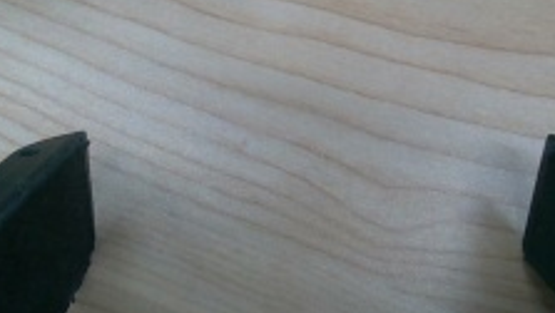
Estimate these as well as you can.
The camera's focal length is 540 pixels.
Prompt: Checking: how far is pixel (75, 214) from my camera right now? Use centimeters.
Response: Pixel (75, 214) sits about 8.2 cm away.

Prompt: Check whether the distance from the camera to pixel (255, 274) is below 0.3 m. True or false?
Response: True

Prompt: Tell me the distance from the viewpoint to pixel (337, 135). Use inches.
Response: Around 4.5 in.

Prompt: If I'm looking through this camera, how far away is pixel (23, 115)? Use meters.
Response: 0.114 m.

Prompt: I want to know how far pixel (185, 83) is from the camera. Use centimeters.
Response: It's about 11.9 cm away.

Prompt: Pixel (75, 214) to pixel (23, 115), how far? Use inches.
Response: That's roughly 1.7 in.

